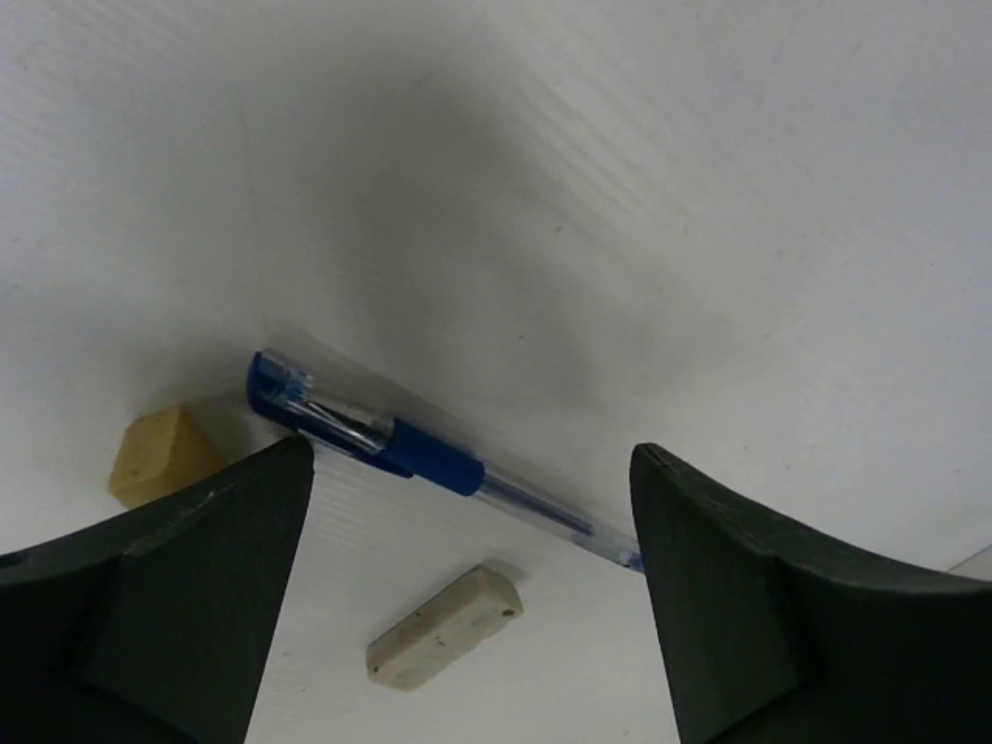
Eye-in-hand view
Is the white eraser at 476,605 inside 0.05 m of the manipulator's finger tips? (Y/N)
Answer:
N.
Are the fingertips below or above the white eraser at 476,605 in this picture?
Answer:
Above.
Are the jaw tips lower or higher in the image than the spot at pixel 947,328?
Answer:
Lower.
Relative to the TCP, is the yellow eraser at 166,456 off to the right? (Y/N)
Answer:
N.
